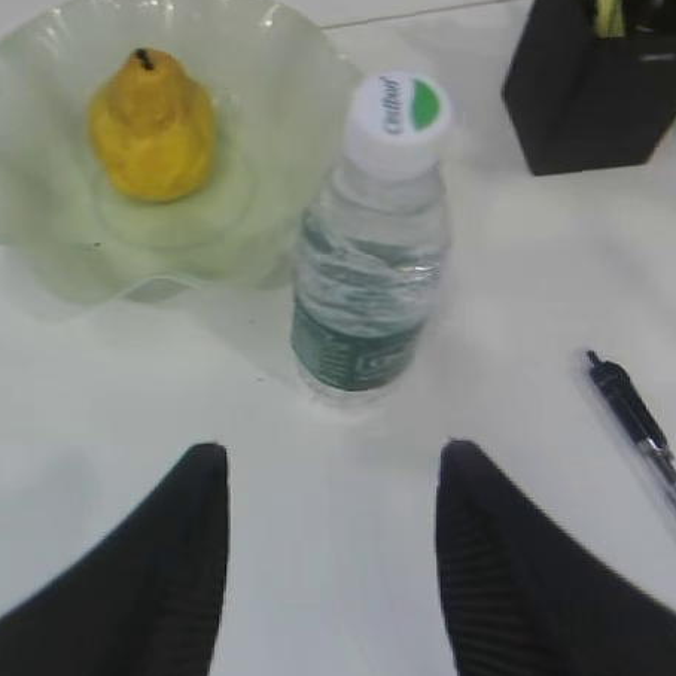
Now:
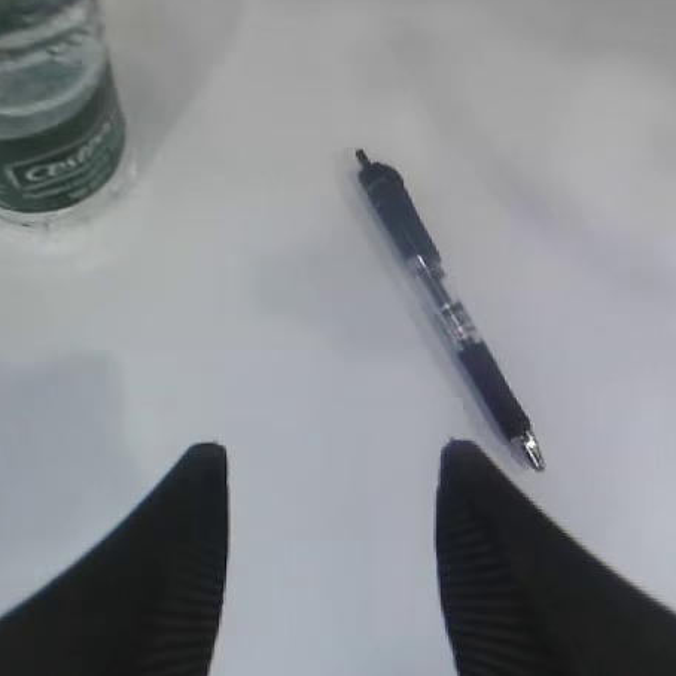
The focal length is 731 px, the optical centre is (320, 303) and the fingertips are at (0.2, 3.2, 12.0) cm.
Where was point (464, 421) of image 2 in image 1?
out of view
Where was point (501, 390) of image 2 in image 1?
out of view
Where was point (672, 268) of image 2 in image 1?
out of view
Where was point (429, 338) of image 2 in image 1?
[663, 514]
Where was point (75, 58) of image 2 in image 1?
[412, 299]
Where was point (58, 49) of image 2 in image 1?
[406, 291]
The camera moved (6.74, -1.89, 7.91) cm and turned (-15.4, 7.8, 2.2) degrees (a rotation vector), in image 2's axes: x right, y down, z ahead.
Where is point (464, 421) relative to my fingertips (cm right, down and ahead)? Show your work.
In image 1: out of view, so can't triangulate
Estimated depth: about 28.1 cm
Right of the camera = (x - centre x) * depth / focal length = (464 - 320) * 28.1 / 731 = 5.5 cm
Down from the camera = (y - centre y) * depth / focal length = (421 - 303) * 28.1 / 731 = 4.5 cm
Offset = (right, down, depth) - fingertips = (5.5, 4.5, 28.1) - (0.2, 3.2, 12.0) = (5.3, 1.3, 16.1) cm
If I closed now, would that point be between the fingertips? no
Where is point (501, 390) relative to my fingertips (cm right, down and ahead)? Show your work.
In image 1: out of view, so can't triangulate
Estimated depth: about 28.0 cm
Right of the camera = (x - centre x) * depth / focal length = (501 - 320) * 28.0 / 731 = 6.9 cm
Down from the camera = (y - centre y) * depth / focal length = (390 - 303) * 28.0 / 731 = 3.3 cm
Offset = (right, down, depth) - fingertips = (6.9, 3.3, 28.0) - (0.2, 3.2, 12.0) = (6.7, 0.1, 16.0) cm
If I closed now, would that point be between the fingertips? no
